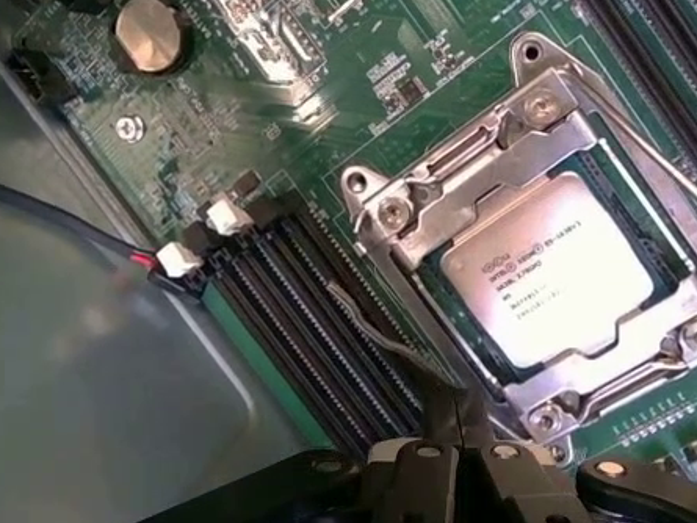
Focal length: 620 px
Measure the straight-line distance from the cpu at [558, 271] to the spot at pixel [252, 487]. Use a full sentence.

The segment joining the cpu at [558, 271] and the spot at pixel [252, 487] has a length of 9.3 centimetres.

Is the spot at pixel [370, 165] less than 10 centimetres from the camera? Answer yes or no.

no

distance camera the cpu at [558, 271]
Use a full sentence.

From the look of it, the cpu at [558, 271] is 15.2 centimetres from the camera.

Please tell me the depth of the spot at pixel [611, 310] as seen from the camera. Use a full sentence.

From where the picture was taken, the spot at pixel [611, 310] is about 15.1 centimetres away.

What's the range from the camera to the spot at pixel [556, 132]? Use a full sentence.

From the lens, the spot at pixel [556, 132] is about 14.3 centimetres away.

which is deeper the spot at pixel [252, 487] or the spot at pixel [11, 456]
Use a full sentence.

Measured from the camera, the farther of the spot at pixel [252, 487] and the spot at pixel [11, 456] is the spot at pixel [11, 456].

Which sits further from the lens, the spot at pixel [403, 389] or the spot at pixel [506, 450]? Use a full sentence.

Between the spot at pixel [506, 450] and the spot at pixel [403, 389], the greater distance from the camera belongs to the spot at pixel [403, 389].

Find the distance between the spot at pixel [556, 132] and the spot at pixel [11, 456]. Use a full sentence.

The spot at pixel [11, 456] lies at a distance from the spot at pixel [556, 132] of about 13.5 centimetres.

